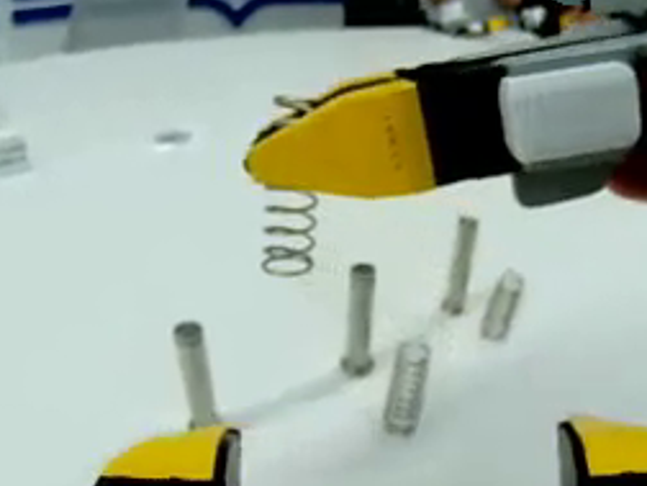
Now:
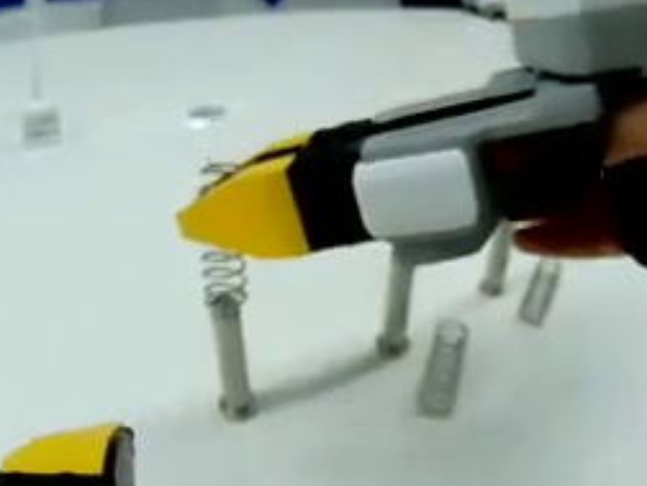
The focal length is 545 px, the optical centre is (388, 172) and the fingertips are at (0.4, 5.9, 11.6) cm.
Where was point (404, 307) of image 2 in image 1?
[366, 328]
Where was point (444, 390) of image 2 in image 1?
[407, 407]
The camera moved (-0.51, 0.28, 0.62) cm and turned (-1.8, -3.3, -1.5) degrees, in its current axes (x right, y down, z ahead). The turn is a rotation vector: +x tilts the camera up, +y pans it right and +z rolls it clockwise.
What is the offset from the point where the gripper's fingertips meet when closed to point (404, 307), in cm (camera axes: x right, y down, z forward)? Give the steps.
Match in image 1: (366, 328)
Lens distortion: too large to triangulate
Depth by eye: about 24.2 cm
Right of the camera = (x - centre x) * depth / focal length = (404 - 388) * 24.2 / 545 = 0.7 cm
Down from the camera = (y - centre y) * depth / focal length = (307 - 172) * 24.2 / 545 = 6.0 cm
Offset = (right, down, depth) - fingertips = (0.7, 6.0, 24.2) - (0.4, 5.9, 11.6) = (0.3, 0.1, 12.6) cm
If I closed now, would that point be between the fingertips? no
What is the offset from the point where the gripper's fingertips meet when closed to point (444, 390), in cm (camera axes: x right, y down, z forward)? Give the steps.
Match in image 1: (407, 407)
Lens distortion: too large to triangulate
Depth by eye: about 22.3 cm
Right of the camera: about 2.4 cm
Down from the camera: about 9.4 cm
Offset = (right, down, depth) - fingertips = (2.4, 9.4, 22.3) - (0.4, 5.9, 11.6) = (2.0, 3.5, 10.7) cm
If I closed now, would that point be between the fingertips? no
